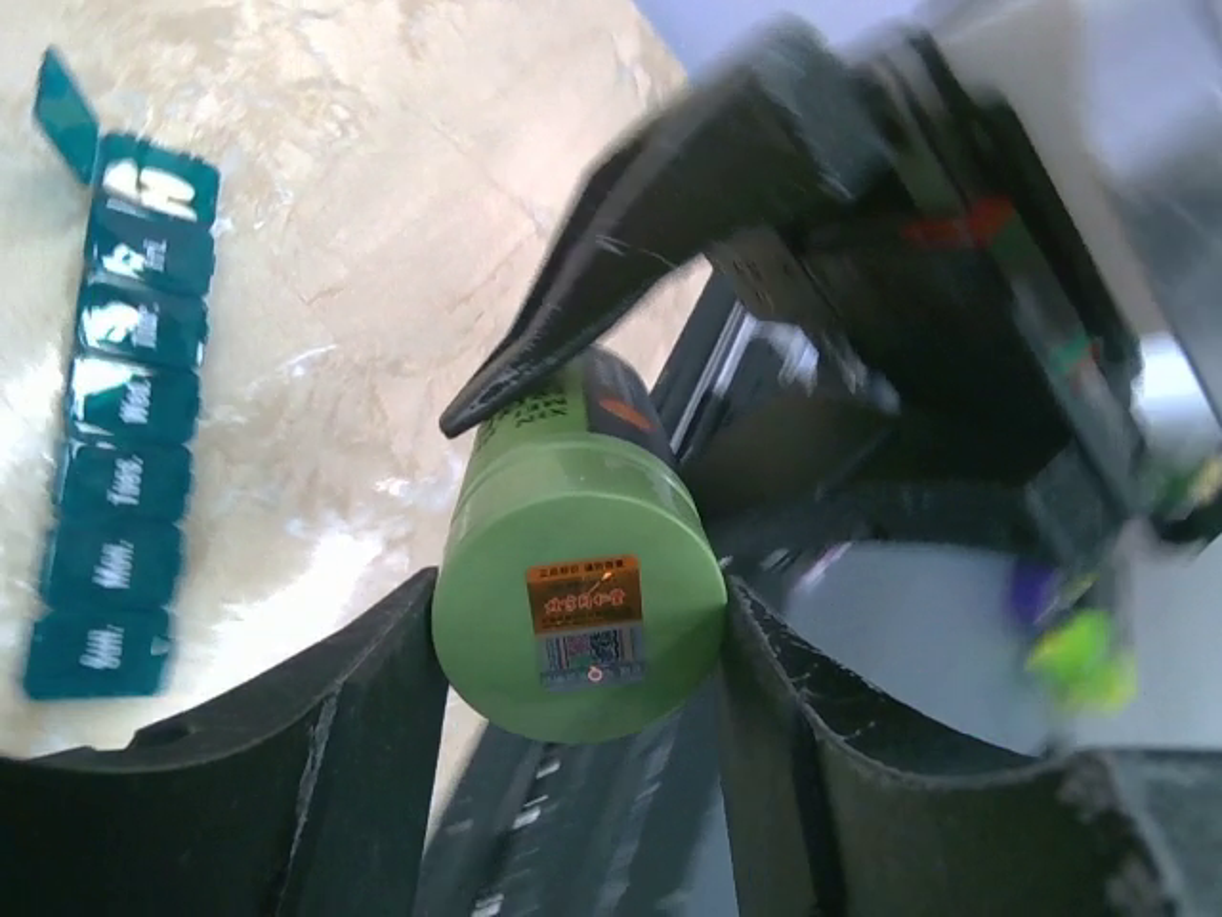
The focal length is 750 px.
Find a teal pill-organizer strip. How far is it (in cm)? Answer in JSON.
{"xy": [111, 562], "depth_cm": 24.3}
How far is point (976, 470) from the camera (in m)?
0.129
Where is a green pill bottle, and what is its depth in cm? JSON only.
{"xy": [579, 602], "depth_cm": 12.2}
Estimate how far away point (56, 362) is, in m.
0.263
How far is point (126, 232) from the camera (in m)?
0.265
